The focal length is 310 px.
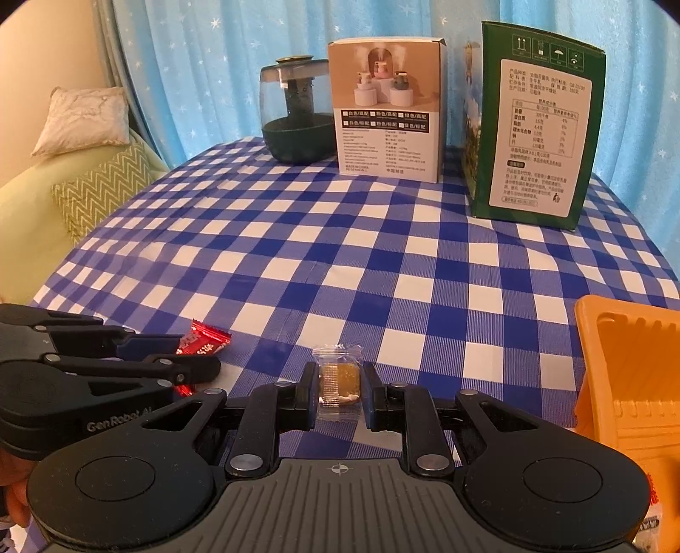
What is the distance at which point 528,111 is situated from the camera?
0.210m

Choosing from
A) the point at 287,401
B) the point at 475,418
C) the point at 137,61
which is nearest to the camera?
the point at 475,418

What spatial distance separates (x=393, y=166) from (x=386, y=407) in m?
0.342

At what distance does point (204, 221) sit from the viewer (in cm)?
34.4

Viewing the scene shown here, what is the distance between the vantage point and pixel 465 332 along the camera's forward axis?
202 mm

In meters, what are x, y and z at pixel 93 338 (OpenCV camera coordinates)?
(-0.143, 0.026, 0.144)

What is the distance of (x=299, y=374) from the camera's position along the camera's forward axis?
0.193 metres

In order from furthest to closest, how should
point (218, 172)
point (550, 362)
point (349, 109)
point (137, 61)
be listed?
point (137, 61), point (218, 172), point (349, 109), point (550, 362)

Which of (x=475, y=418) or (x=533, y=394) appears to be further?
(x=533, y=394)

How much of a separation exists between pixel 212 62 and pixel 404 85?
73.7 cm

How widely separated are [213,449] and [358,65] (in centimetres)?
38.1

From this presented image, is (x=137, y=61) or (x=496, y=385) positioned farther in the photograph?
(x=137, y=61)

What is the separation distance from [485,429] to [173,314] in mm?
247

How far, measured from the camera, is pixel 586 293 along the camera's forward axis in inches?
8.09

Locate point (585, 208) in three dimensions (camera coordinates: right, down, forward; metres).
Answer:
(0.316, -0.110, 0.306)

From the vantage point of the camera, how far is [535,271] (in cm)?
23.1

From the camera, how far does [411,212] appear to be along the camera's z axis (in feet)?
1.018

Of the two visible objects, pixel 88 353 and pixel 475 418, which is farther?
pixel 88 353

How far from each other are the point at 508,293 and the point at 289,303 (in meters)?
0.167

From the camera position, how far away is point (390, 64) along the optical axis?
0.283 metres

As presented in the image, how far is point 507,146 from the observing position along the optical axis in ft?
0.785

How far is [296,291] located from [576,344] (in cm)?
21.5

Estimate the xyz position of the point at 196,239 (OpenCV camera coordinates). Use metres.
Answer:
(-0.152, -0.059, 0.316)
